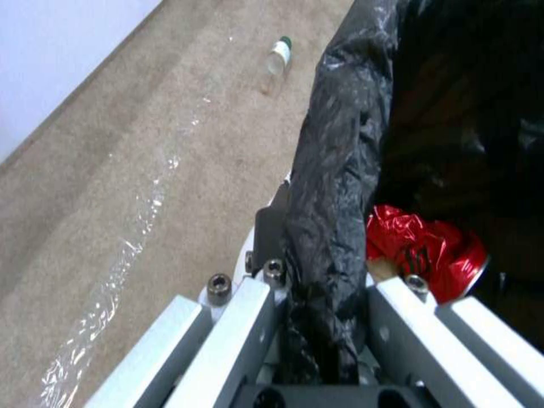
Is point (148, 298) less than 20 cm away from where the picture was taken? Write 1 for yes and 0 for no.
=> 0
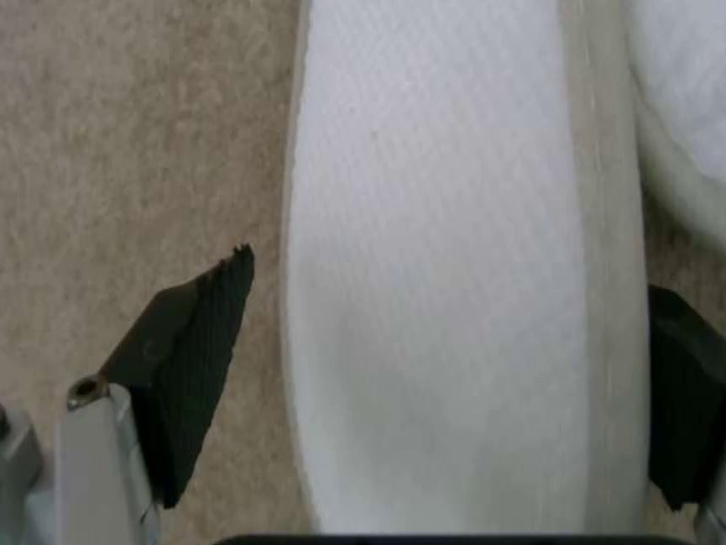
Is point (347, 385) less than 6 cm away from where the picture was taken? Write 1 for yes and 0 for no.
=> 0
